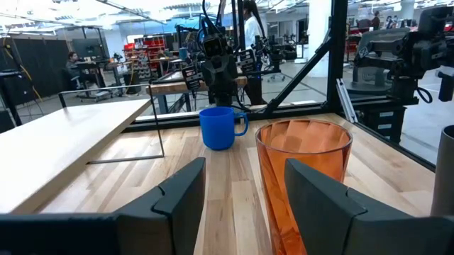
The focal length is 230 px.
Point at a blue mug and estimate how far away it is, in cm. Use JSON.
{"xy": [216, 117], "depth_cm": 54.5}
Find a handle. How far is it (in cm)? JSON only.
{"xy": [246, 120], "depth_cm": 61.2}
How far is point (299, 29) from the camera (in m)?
4.209
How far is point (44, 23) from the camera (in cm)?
421.6
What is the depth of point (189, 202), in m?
0.074
